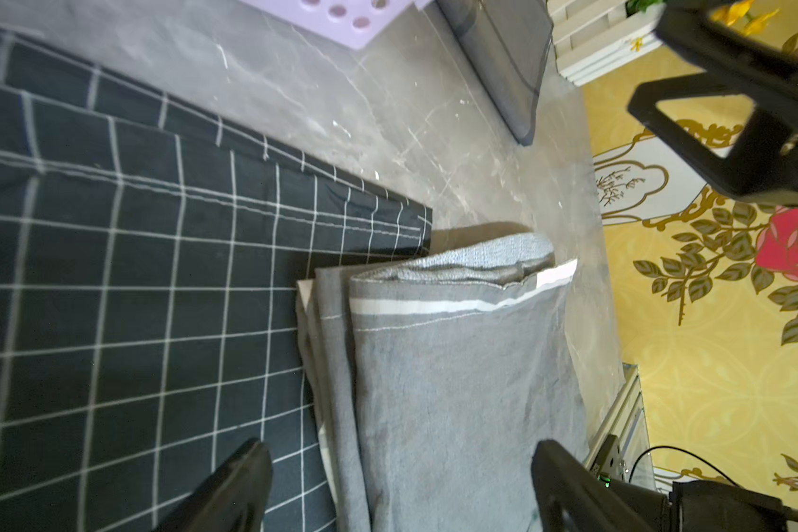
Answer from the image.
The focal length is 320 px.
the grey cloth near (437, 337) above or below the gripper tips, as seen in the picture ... above
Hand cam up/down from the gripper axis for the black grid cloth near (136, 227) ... up
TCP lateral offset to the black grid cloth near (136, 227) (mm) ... 86 left
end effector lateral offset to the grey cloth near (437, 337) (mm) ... 23 right
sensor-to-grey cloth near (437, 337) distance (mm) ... 181
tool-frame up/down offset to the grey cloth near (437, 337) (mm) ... 23 down
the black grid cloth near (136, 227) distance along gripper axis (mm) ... 38
